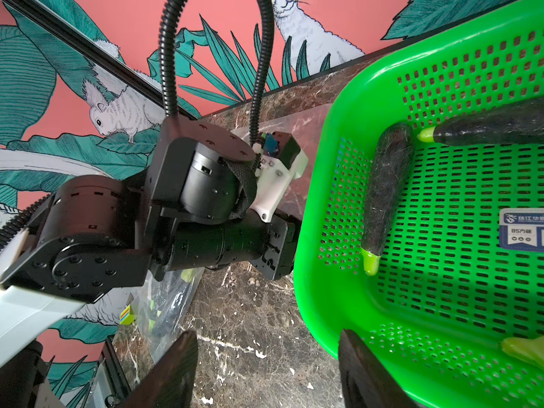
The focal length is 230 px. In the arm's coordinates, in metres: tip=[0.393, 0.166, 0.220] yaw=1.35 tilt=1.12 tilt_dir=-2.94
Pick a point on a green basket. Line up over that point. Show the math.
Green basket: at (455, 293)
Where the gripper would land: (376, 343)
Gap right in the image ≈ 0.061 m
Gap up in the image ≈ 0.038 m
Image right, in the arm's axes = (cos(yaw), sin(yaw)) = (cos(1.35), sin(1.35)) = (0.219, 0.976)
Image up, in the arm's axes = (-sin(yaw), cos(yaw)) = (-0.976, 0.219)
Move = gap right × image right + gap up × image up = 0.061 × (0.219, 0.976) + 0.038 × (-0.976, 0.219) = (-0.024, 0.068) m
Goal = tip + move = (0.393, 0.166) + (-0.024, 0.068) = (0.369, 0.234) m
Distance to move = √((-0.024)² + 0.068²) = 0.072 m
Lined up before the move (within 0.02 m)? 0.072 ≥ 0.02, so no
